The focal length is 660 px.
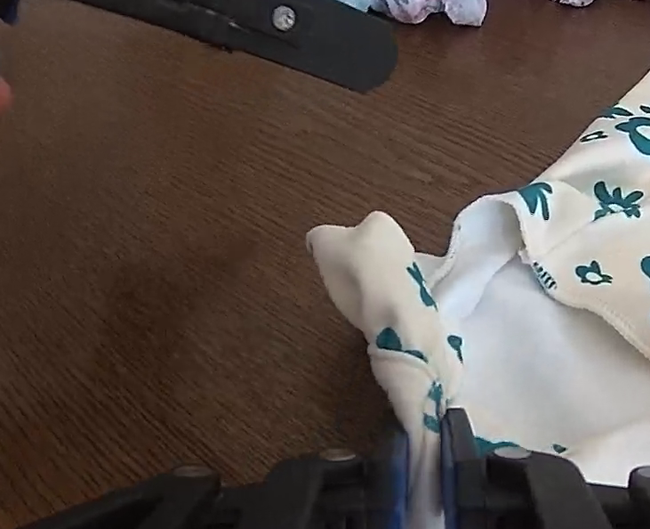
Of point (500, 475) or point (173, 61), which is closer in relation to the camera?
point (500, 475)

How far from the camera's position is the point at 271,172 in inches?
10.85

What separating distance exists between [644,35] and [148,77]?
0.30m

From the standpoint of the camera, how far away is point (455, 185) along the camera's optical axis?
264mm

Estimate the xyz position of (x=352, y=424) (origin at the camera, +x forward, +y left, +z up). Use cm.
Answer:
(19.1, -0.7, -4.7)

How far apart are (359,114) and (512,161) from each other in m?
0.07

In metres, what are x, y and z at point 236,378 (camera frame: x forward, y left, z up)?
(0.206, 0.028, -0.035)

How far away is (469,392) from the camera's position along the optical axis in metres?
0.19

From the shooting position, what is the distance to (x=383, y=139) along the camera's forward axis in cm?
28.8

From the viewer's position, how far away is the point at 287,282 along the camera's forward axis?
0.761 ft

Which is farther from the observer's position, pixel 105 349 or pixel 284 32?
pixel 105 349

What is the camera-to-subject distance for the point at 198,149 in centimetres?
29.1

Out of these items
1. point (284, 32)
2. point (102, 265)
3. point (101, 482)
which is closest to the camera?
point (284, 32)

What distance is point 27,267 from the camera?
0.812ft

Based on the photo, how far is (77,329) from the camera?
22.3cm

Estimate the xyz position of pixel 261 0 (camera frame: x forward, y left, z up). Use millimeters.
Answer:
(130, 14, 54)

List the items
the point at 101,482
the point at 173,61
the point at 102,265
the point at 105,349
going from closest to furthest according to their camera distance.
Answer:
the point at 101,482 < the point at 105,349 < the point at 102,265 < the point at 173,61

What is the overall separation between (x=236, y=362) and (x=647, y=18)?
34.8cm

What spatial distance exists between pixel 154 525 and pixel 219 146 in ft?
0.77

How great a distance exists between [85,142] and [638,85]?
0.920 ft

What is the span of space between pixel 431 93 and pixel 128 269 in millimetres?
167

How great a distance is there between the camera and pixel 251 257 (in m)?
0.24

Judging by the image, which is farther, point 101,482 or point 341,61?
point 101,482
